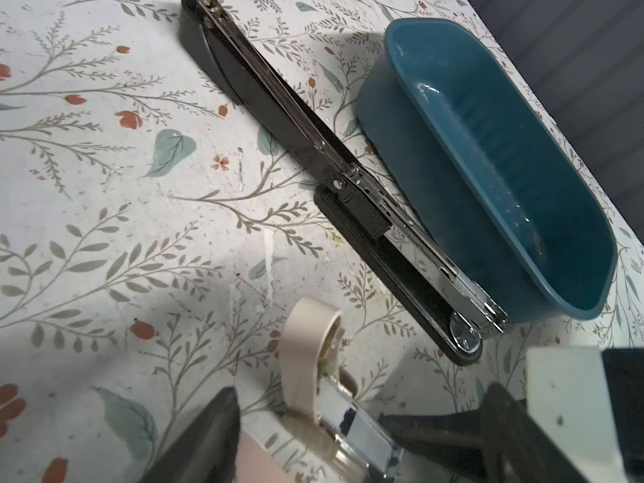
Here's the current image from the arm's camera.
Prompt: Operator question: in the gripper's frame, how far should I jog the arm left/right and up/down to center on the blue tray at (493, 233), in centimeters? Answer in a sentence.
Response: The sideways and vertical offset from the gripper's axis to the blue tray at (493, 233) is 9 centimetres right and 3 centimetres down.

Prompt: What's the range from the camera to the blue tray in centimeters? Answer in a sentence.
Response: The range from the camera to the blue tray is 23 centimetres.

